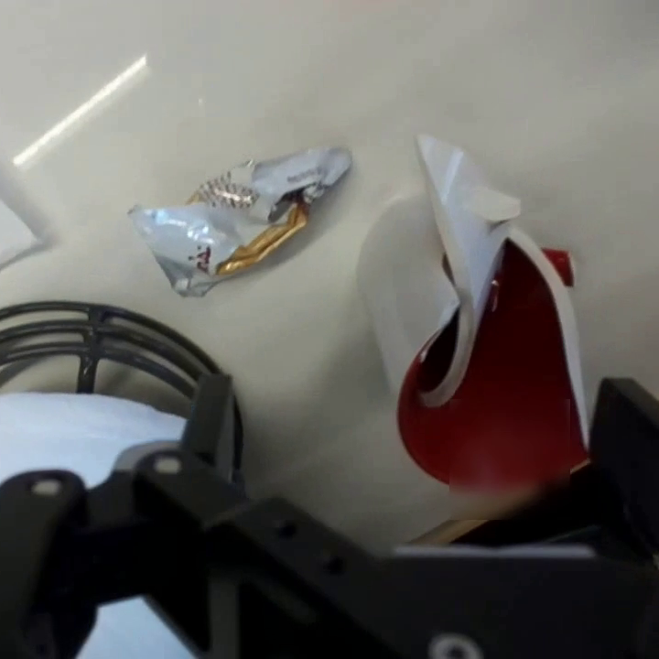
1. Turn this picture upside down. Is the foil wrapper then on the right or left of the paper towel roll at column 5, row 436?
Left.
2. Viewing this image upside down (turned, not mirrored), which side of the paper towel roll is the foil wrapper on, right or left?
Left.
